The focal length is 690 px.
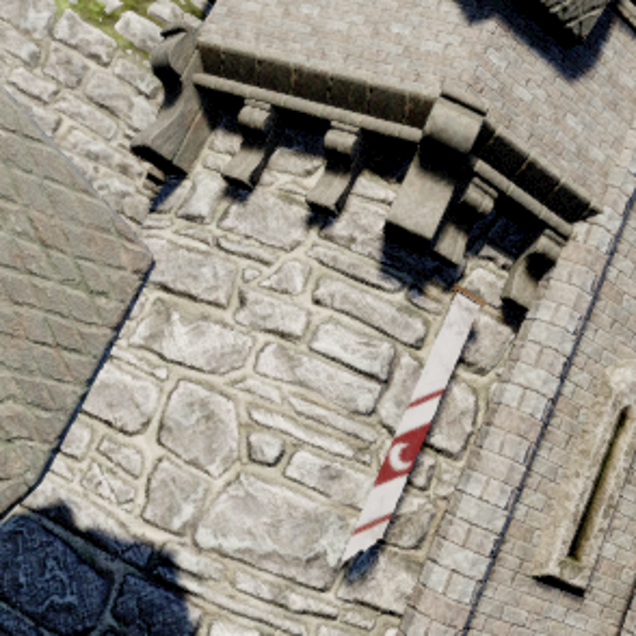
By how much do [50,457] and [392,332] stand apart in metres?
4.04

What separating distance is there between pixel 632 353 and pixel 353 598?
170 inches

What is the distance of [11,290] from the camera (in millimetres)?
3359

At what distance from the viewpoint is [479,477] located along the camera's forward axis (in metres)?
6.70

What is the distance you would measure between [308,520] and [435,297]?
2.54 m

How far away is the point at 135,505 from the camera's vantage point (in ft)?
23.1

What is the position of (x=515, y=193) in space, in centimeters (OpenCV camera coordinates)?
(204, -127, 690)

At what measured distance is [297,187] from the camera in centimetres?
761

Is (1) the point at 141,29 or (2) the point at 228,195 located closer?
(2) the point at 228,195

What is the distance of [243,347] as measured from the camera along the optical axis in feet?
23.6

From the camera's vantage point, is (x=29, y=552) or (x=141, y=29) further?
(x=141, y=29)

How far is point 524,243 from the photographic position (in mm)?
7366

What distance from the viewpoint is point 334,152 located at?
7198mm

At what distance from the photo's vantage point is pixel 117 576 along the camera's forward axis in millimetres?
6869

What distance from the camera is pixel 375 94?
7.07m

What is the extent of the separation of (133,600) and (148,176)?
4.98 m

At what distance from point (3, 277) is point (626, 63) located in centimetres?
673

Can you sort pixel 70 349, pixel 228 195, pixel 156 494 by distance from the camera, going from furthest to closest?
pixel 228 195, pixel 156 494, pixel 70 349

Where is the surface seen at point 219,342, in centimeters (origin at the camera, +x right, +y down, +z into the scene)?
(-92, 27, 731)

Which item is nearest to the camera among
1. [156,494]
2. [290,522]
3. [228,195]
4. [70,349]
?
[70,349]

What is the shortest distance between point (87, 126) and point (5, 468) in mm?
6909

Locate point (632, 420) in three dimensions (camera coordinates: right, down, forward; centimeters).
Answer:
(376, 123, 767)

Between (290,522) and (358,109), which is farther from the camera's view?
(358,109)
